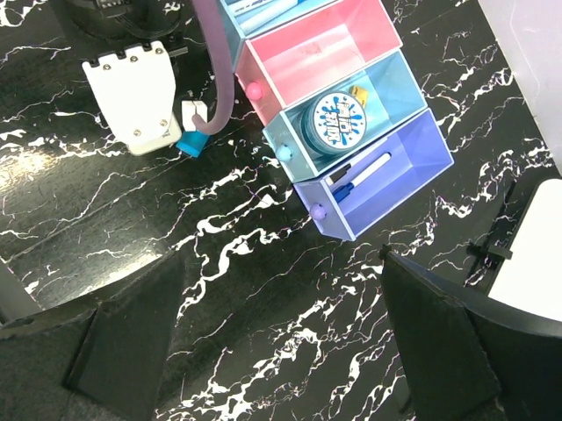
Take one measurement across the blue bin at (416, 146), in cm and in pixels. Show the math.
Physical size ≈ 18.1 cm
Edges: (314, 218), (446, 142)
Size in the image = √((446 - 314)² + (218 - 142)²) = 152 px
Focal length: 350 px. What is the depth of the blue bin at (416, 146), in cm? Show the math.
Distance from the camera = focal length × physical size / size in the image = 350 × 18.1 / 152 = 41.7 cm
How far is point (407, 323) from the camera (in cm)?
11.7
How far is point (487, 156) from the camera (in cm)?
51.6
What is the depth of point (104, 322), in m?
0.085
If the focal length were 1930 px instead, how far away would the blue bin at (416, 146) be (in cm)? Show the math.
Distance from the camera = focal length × physical size / size in the image = 1930 × 18.1 / 152 = 229.8 cm
